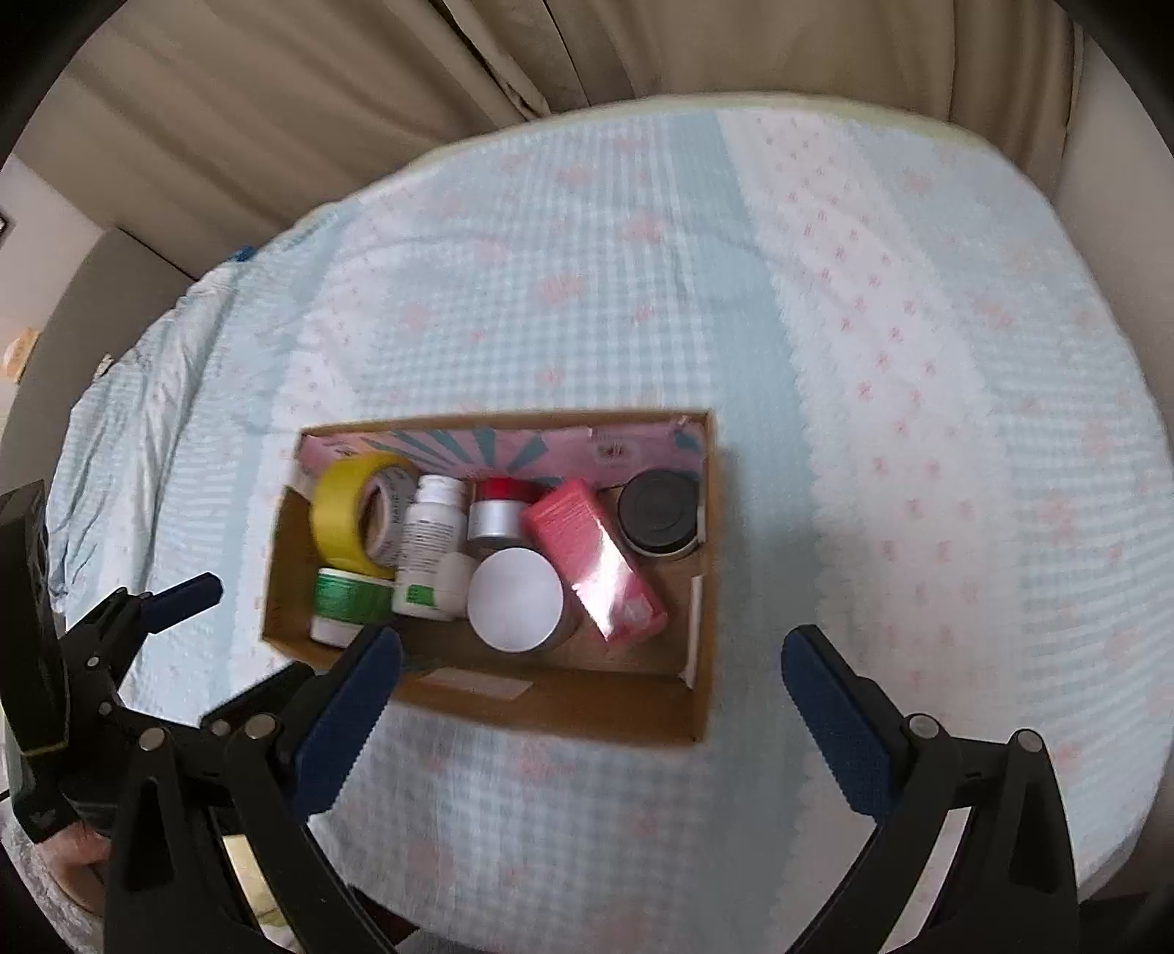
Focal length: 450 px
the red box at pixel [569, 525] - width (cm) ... 3.8
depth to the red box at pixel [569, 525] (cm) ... 27.0
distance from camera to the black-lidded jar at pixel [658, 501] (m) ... 0.259
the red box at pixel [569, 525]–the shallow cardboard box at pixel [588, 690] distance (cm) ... 9.9
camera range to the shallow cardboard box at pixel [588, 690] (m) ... 0.241
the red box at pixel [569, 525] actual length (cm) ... 10.4
